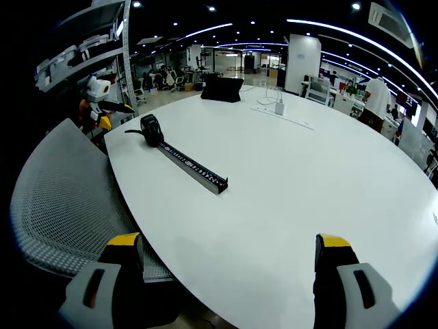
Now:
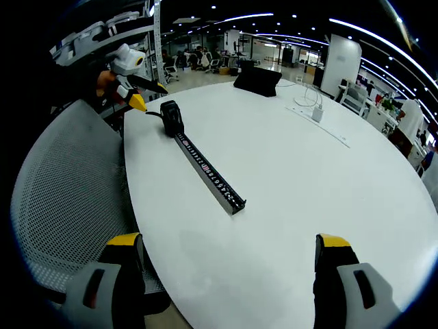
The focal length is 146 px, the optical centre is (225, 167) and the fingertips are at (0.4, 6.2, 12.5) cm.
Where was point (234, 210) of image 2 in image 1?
[220, 190]
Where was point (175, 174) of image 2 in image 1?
[163, 174]
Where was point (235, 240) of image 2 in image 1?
[225, 214]
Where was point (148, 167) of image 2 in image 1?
[137, 173]
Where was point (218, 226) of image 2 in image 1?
[207, 206]
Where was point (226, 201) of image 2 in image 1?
[212, 184]
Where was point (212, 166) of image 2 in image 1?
[194, 160]
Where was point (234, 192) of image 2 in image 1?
[216, 175]
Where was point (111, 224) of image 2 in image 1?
[111, 222]
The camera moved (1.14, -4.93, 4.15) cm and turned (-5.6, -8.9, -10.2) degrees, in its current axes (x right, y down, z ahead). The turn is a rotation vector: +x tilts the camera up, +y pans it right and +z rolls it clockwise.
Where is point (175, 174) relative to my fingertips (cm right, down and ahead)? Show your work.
In image 1: (163, 174)
Lens distortion: small
Without the rotation = (163, 174) rotated by (5.6, 8.9, 10.2) degrees = (189, 151)
Disparity in y = 151 − 174 = -23 px
Pixels from centre = 151 − 167 = -16 px
Depth = (focal length × move down − pixels from centre × move ahead) / disparity = (146 × (-4.93) − (-16) × 4.15) / (-23) = (-719.78 − (-66.4)) / (-23) = -653.38 / (-23) = 28.4 cm
Right of the camera ≈ -10.1 cm
Down from the camera ≈ 1.3 cm
From the fingertips = (right, down, depth) − fingertips = (-10.1, 1.3, 28.4) − (0.4, 6.2, 12.5) = (-10.5, -4.9, 15.9) cm
Between the fingers? no
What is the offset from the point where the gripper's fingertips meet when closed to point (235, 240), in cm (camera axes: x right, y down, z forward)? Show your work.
In image 1: (225, 214)
Lens distortion: too large to triangulate
Estimated depth ≈ 18.9 cm
Right of the camera ≈ 1.4 cm
Down from the camera ≈ 10.4 cm
From the fingertips = (right, down, depth) − fingertips = (1.4, 10.4, 18.9) − (0.4, 6.2, 12.5) = (1.0, 4.2, 6.4) cm
Between the fingers? no
